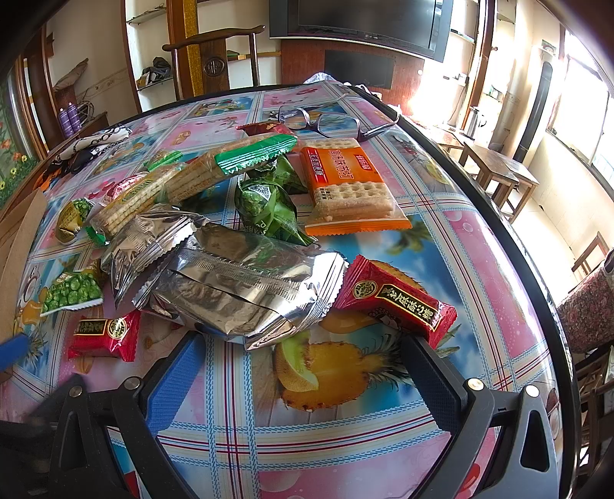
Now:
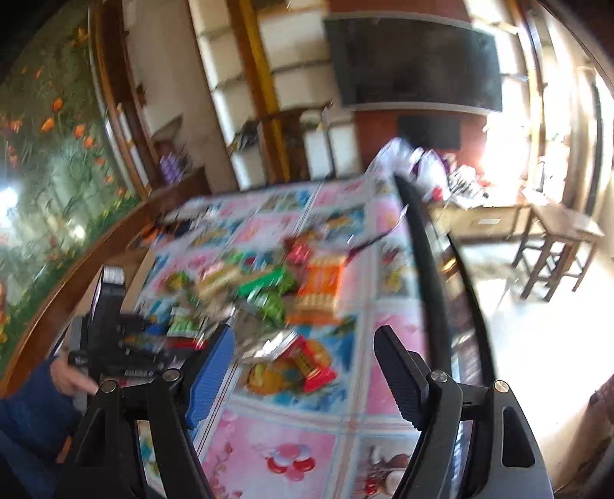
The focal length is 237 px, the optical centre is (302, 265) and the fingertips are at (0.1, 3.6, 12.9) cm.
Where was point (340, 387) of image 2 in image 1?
[465, 332]
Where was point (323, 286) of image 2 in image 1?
[355, 172]
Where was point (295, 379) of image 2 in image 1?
[384, 346]
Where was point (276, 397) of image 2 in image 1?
[370, 399]
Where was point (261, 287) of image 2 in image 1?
[252, 164]
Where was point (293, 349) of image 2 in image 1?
[359, 282]
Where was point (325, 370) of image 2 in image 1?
[440, 307]
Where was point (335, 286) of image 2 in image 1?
[375, 171]
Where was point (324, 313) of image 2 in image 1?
[379, 210]
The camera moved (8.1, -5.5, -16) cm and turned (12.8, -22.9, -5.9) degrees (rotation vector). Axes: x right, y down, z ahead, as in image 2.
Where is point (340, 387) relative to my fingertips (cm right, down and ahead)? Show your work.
Match in image 1: (465, 332)
Lens distortion: too large to triangulate
Depth by eye ≈ 21.2 cm
Right of the camera ≈ 3.8 cm
Down from the camera ≈ 12.3 cm
Offset = (right, down, depth) - fingertips = (3.8, 12.3, 21.2) - (0.1, 3.6, 12.9) = (3.7, 8.7, 8.3) cm
Between the fingers? no
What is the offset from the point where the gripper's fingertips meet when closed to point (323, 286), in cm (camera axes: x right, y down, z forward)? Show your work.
Match in image 1: (355, 172)
Lens distortion: small
With the camera's turn undone = (355, 172) rotated by (-12.8, 22.9, 5.9) degrees = (472, 229)
Disparity in x = 472 - 323 = 149 px
Pixels from centre = 472 - 302 = 170 px
Depth = (focal length * move right - pixels from centre * move ahead) / disparity = (237 * 8.1 - 170 * (-16)) / 149 = (1919.7 - (-2720)) / 149 = 4639.7 / 149 = 31.1 cm
Right of the camera = (x - centre x) * depth / focal length = (323 - 302) * 31.1 / 237 = 2.8 cm
Down from the camera = (y - centre y) * depth / focal length = (286 - 265) * 31.1 / 237 = 2.8 cm
Offset = (right, down, depth) - fingertips = (2.8, 2.8, 31.1) - (0.1, 3.6, 12.9) = (2.7, -0.8, 18.2) cm
Between the fingers? no
